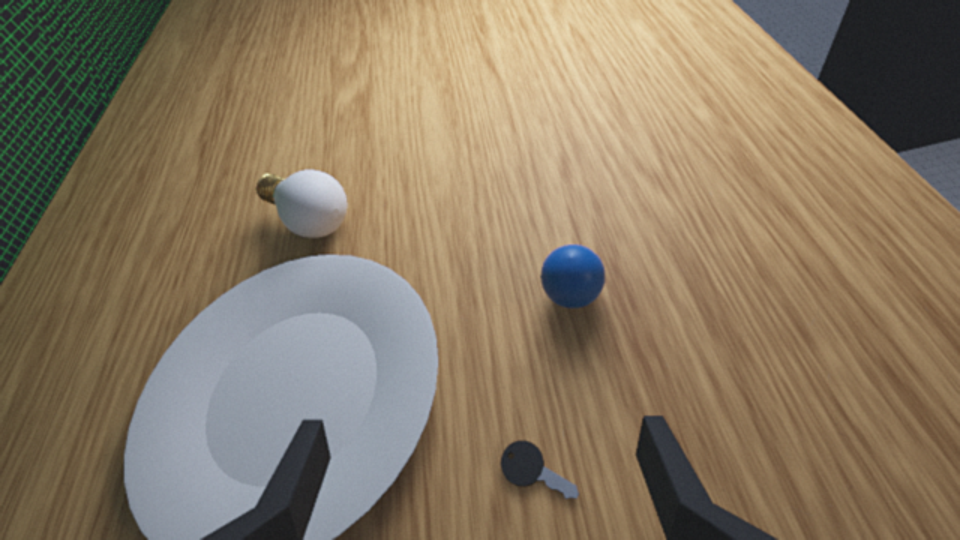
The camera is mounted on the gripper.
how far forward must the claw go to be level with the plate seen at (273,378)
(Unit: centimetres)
Along the tool axis, the plate seen at (273,378) sits beyond the tool tip by 17.6 cm.
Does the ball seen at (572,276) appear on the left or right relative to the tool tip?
In this image, the ball seen at (572,276) sits on the gripper's right.
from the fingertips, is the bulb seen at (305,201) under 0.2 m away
No
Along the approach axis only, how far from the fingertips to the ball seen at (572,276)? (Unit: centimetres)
Only counting the approach direction, the ball seen at (572,276) is forward of the fingertip plane by 17.4 cm.
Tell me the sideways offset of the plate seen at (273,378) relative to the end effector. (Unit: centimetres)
Centering the tool tip on the plate seen at (273,378) calls for a sideways translation of 14.7 cm to the left.
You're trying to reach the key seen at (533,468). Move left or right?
The side of the gripper that the key seen at (533,468) is on is the right.
